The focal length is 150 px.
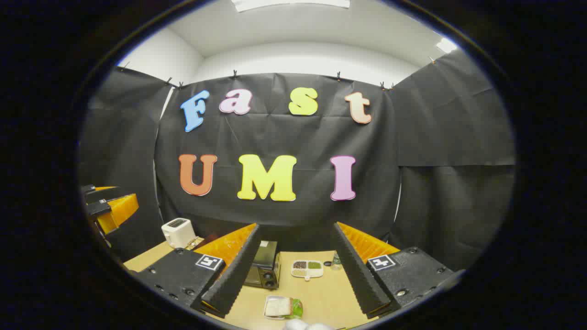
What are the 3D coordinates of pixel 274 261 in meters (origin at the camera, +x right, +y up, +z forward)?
(-0.071, -0.375, 0.415)

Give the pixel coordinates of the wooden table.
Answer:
[326, 297]

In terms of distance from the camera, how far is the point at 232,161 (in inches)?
30.48

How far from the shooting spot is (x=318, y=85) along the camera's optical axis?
82.6cm

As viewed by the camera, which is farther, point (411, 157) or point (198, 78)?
point (198, 78)

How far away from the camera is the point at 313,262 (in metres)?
0.583

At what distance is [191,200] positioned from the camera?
0.728m

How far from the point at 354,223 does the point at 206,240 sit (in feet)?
2.626

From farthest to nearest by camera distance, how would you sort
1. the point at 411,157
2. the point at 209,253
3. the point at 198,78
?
1. the point at 198,78
2. the point at 411,157
3. the point at 209,253

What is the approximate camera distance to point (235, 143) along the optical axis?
2.569 feet

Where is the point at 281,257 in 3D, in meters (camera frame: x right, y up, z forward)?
(-0.067, -0.543, 0.641)

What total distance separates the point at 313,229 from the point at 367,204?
36.3 cm

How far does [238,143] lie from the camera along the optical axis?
0.785m

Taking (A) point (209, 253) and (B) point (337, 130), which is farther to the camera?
(B) point (337, 130)

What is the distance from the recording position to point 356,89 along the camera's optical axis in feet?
2.717

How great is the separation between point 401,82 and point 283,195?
1.202 m

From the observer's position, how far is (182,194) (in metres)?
0.722

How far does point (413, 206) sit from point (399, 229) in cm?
20.0
